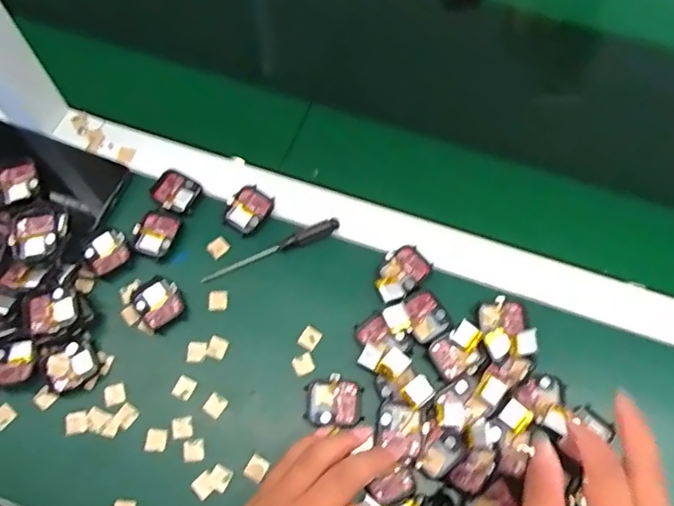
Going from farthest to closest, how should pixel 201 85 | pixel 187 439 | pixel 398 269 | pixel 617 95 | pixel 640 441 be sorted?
1. pixel 617 95
2. pixel 201 85
3. pixel 398 269
4. pixel 187 439
5. pixel 640 441

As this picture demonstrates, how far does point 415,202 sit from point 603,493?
0.311 m

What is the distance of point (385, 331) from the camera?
479mm

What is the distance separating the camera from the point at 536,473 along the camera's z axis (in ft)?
1.194

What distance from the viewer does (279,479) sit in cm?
39.6

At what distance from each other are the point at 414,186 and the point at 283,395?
9.45 inches

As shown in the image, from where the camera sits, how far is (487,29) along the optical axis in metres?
1.122

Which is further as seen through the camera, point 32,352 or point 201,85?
point 201,85

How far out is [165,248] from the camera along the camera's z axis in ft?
1.683

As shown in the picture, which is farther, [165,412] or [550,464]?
[165,412]

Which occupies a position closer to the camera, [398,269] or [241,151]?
[398,269]

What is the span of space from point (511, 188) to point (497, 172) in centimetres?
2.6

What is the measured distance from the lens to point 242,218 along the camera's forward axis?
1.711 ft

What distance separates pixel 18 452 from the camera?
448mm

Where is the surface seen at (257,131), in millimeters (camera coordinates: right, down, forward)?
(-80, -123, 568)

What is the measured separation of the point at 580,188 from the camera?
1.935 feet

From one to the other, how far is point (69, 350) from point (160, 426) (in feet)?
0.334

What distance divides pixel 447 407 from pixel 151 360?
0.251 m

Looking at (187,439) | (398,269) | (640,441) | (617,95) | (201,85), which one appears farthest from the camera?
(617,95)

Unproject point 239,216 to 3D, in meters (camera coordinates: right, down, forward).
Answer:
(-0.090, -0.034, 0.522)

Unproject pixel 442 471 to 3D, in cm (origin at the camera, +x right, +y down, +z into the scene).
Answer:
(8.2, 17.0, 43.7)

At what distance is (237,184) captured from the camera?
53.6cm

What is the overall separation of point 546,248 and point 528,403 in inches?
8.78
